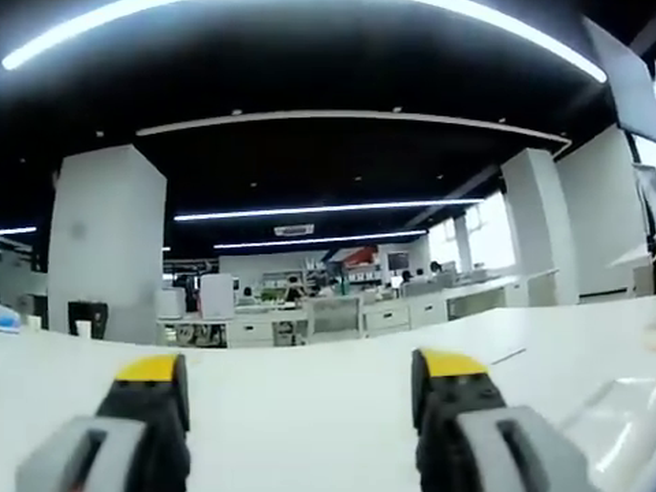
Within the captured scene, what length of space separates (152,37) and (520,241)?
17.055 ft

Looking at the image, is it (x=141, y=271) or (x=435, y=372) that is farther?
(x=141, y=271)

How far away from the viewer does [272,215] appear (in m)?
5.163

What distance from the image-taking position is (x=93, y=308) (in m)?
1.774

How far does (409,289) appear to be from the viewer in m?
4.529

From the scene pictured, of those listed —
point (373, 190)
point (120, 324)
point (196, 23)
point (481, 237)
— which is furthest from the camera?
point (481, 237)

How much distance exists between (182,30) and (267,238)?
410.1 centimetres

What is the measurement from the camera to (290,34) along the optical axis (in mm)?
1684

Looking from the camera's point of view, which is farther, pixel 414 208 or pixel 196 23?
pixel 414 208

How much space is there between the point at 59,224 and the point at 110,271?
0.930m

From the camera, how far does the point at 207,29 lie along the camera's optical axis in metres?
1.461

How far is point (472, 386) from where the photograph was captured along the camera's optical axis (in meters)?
0.075

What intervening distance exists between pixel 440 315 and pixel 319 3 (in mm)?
2728

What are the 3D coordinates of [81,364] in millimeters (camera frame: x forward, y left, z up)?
(529, 664, -355)

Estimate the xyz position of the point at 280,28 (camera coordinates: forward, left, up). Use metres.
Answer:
(1.601, 0.293, 1.541)

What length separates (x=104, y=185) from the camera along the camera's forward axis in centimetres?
223.1

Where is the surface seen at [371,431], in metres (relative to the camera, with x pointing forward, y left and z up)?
(0.331, -0.065, -0.252)

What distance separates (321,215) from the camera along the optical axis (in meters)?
5.034

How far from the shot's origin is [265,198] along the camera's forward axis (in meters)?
4.478

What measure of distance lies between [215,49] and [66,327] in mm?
2857

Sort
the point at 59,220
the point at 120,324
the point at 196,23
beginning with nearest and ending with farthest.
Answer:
the point at 196,23 → the point at 120,324 → the point at 59,220

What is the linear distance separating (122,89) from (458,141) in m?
3.947
